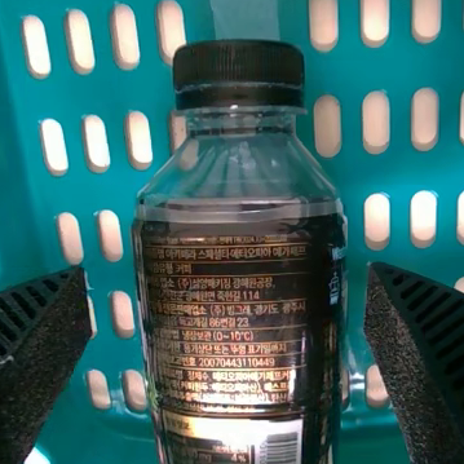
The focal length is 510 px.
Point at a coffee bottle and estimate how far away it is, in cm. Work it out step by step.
Position in the image: (241, 367)
Endpoints: (138, 301), (345, 301)
Size in pixels = 345 − 138 = 207 px
Physical size ≈ 6.3 cm
Distance = focal length × physical size ÷ size in pixels = 510 × 6.3 ÷ 207 = 15.5 cm
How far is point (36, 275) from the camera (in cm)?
21.5
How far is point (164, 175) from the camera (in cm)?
15.3
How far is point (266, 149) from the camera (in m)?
0.148
